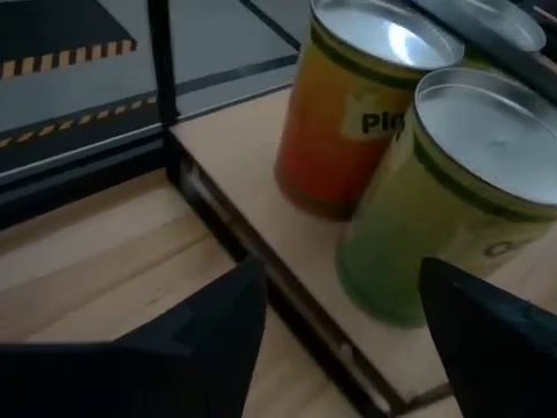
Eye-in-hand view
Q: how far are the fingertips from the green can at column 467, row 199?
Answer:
4.4 cm
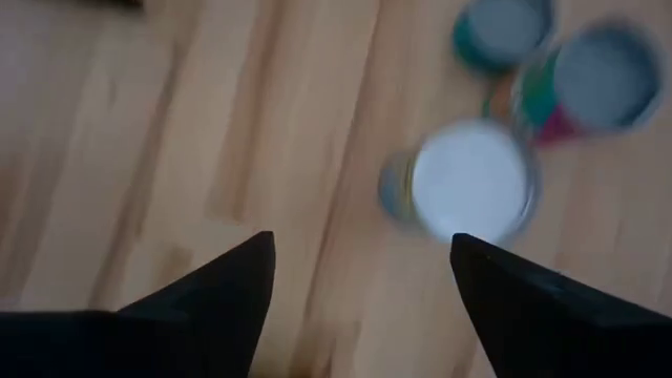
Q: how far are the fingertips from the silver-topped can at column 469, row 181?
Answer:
9.2 cm
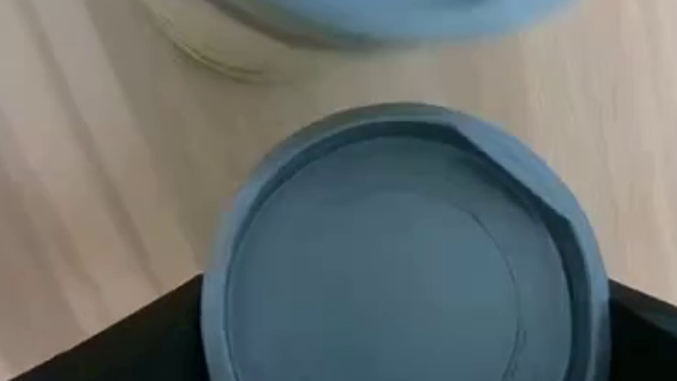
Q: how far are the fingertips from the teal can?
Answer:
1.5 cm
